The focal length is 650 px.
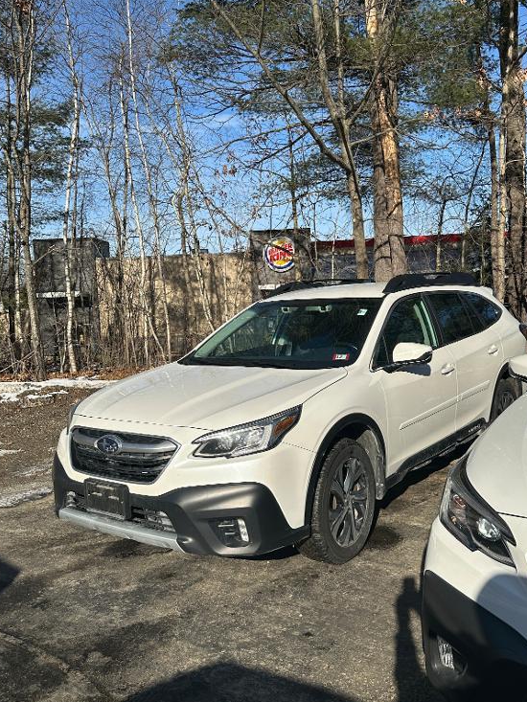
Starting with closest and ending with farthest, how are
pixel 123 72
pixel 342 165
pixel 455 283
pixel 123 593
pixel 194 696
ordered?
pixel 194 696
pixel 123 593
pixel 455 283
pixel 342 165
pixel 123 72

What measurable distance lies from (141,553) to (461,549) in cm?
246

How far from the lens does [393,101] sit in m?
11.7

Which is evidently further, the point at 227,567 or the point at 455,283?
the point at 455,283

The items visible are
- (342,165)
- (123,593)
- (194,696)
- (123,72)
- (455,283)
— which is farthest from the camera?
(123,72)

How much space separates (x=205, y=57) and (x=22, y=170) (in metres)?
4.47

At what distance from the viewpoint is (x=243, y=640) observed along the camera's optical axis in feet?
10.2

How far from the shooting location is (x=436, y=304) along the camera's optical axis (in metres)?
5.35

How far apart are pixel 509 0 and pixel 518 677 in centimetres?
1363

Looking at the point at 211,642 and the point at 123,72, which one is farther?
the point at 123,72

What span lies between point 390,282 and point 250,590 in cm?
255

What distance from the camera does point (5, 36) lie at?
40.6 ft

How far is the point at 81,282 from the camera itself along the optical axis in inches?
586

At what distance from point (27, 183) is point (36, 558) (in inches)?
400

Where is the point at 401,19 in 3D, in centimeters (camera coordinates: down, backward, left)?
(-491, -961, -205)

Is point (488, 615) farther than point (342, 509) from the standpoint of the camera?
No

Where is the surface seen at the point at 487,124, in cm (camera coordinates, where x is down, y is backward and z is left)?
(-457, -1313, -452)

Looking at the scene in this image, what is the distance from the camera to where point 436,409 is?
16.0 ft

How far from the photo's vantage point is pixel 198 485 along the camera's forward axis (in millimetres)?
3384

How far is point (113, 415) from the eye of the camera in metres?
3.86

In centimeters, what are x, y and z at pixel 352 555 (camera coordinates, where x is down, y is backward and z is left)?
(123, -390, -53)

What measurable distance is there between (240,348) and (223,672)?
261 centimetres

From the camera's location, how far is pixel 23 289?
47.5 ft
